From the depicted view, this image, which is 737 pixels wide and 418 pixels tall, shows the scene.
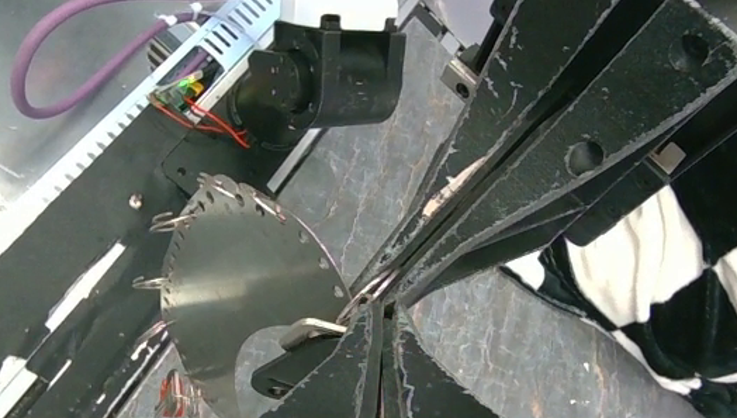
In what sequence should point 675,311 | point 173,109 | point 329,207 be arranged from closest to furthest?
1. point 173,109
2. point 329,207
3. point 675,311

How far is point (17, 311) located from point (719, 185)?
554 millimetres

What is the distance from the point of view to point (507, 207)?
0.156 m

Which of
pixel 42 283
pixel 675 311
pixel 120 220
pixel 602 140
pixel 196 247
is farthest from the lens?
pixel 675 311

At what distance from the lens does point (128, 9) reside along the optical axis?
472 millimetres

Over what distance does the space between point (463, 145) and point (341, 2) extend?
24.4cm

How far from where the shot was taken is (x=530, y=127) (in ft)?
0.500

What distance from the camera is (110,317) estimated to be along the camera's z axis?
404mm

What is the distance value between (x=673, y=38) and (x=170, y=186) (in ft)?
1.261

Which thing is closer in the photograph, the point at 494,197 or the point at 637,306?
the point at 494,197

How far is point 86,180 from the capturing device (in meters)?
0.420

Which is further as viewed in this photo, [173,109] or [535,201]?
[173,109]

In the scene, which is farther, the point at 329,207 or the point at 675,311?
the point at 675,311

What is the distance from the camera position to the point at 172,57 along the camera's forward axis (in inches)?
19.01

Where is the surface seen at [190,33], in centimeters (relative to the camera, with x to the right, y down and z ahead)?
(-14.1, -13.9, 49.9)

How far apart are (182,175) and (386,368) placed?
385 mm

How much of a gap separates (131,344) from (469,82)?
0.308m

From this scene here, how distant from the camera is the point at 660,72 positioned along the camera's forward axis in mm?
131

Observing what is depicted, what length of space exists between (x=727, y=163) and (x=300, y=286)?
1.564 feet

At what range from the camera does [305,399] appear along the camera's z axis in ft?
0.281

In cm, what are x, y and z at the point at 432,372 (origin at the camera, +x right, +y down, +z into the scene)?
(1.0, 2.6, 9.5)

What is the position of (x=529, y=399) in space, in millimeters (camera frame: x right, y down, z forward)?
(161, 190, 592)

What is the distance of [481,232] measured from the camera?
16.0cm
